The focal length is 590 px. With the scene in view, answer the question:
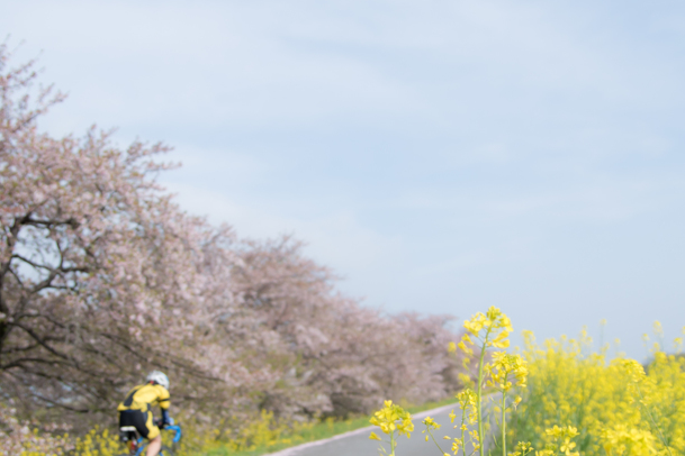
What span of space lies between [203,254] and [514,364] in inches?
484

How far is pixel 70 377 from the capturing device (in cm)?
1196

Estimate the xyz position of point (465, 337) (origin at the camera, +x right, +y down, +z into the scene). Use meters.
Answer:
(0.47, 0.43, 2.28)

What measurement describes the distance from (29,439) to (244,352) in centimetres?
775

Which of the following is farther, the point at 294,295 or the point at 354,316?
the point at 354,316

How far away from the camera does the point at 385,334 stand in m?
29.1

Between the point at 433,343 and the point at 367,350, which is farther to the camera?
the point at 433,343

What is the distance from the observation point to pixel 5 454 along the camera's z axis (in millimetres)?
8174

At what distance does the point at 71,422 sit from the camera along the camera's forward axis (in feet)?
40.1

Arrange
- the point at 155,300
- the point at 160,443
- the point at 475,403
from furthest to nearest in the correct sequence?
1. the point at 155,300
2. the point at 160,443
3. the point at 475,403

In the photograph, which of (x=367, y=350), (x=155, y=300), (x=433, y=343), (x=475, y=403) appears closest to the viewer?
(x=475, y=403)

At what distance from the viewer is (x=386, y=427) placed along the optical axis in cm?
209

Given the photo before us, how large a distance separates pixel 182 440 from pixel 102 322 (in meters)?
3.48

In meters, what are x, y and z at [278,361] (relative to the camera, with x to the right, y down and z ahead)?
(-2.21, 4.59, 19.77)

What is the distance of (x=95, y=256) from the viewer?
10982 mm

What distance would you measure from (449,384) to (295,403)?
2663 centimetres

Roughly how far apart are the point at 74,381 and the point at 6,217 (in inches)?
154

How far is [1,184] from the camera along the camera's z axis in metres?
10.5

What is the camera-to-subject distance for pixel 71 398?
12.2m

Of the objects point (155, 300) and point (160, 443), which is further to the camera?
point (155, 300)

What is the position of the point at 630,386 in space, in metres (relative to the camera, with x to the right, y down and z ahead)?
(1.52, 0.85, 3.15)

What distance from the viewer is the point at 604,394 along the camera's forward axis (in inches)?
325

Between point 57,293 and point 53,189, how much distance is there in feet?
7.22
